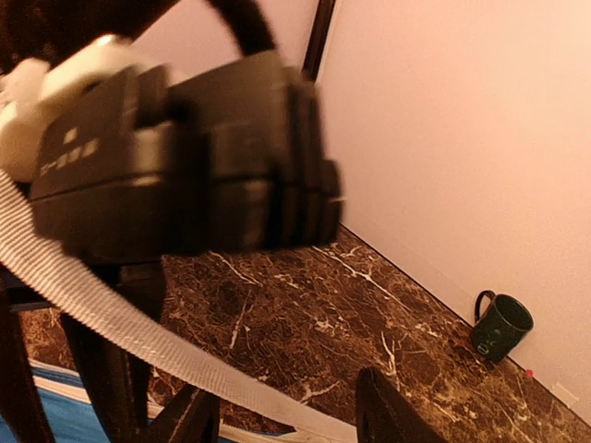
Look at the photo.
* **point (x=311, y=286) z-depth:** 514 mm
* **camera-to-point (x=174, y=308) distance:** 408 mm
* **depth reading for point (x=475, y=246):** 506 mm
* **lens-to-point (x=541, y=144) distance:** 386 mm
